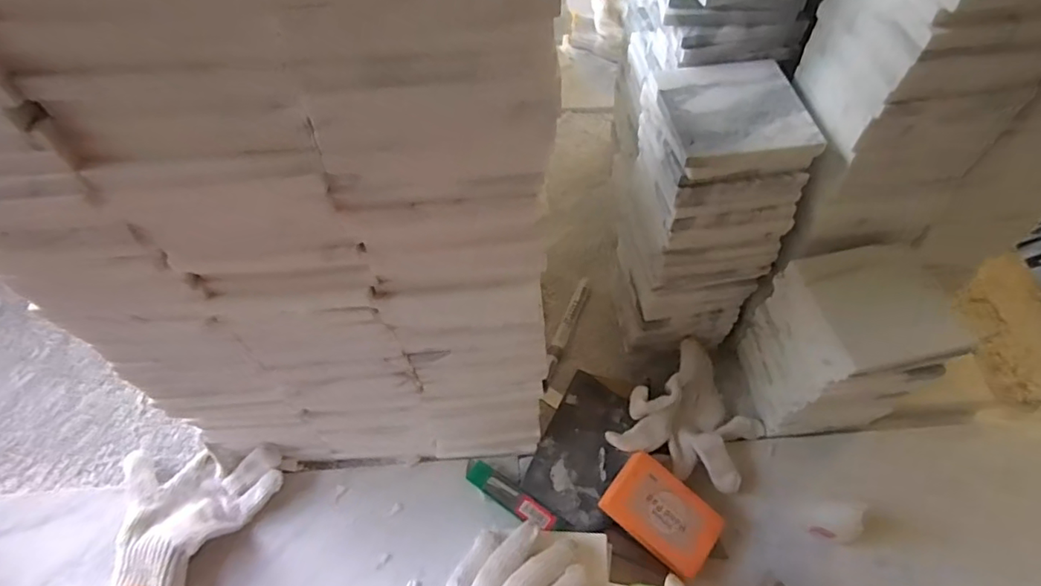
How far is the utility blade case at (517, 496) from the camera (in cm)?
52.8
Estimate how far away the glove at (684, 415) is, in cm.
54.8
